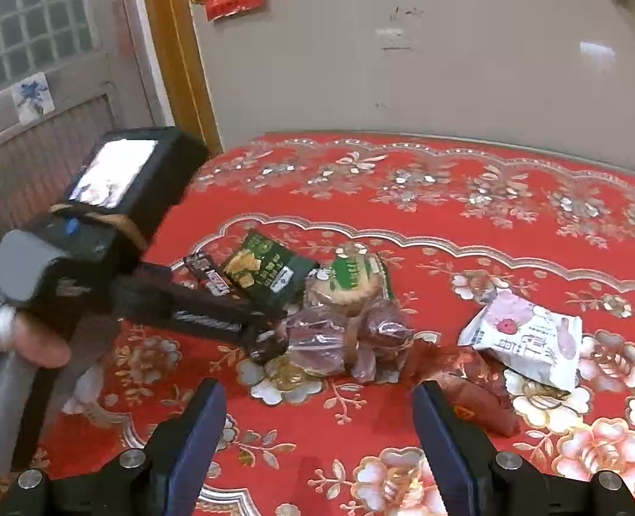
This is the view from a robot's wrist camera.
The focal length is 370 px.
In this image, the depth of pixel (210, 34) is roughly 71 cm.
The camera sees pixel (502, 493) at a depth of 6 cm.
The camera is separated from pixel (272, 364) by 23 cm.
